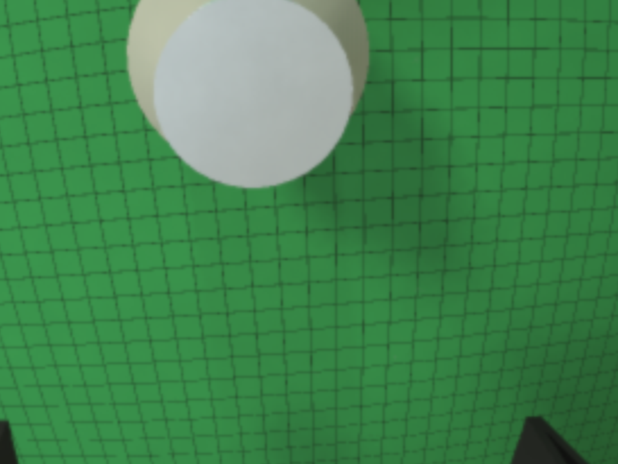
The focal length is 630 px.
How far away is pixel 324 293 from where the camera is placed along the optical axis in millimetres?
258

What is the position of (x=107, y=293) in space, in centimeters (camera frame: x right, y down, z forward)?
(-8.3, 2.5, 24.8)

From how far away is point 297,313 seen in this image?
26.1 cm

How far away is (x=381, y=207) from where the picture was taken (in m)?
0.245

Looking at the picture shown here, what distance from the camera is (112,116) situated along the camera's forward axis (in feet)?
0.716

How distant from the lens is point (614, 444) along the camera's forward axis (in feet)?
1.056

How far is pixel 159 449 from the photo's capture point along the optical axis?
0.286 m

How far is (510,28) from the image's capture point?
0.723ft

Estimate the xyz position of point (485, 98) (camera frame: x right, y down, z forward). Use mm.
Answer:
(68, -51, 231)

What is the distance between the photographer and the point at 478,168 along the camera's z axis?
9.55 inches
